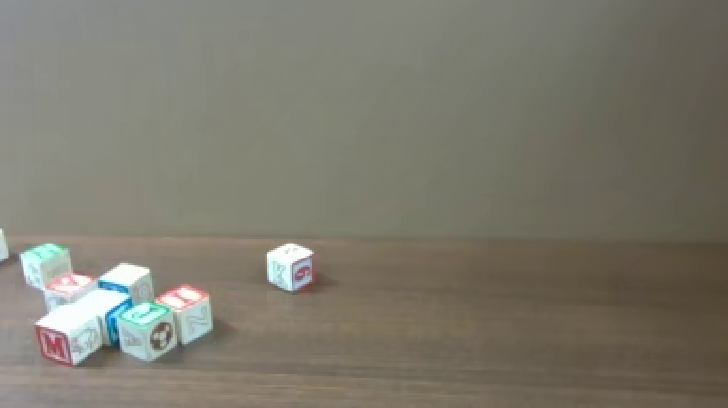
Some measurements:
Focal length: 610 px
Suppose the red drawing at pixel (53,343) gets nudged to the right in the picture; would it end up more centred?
yes

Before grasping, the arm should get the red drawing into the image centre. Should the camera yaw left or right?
left

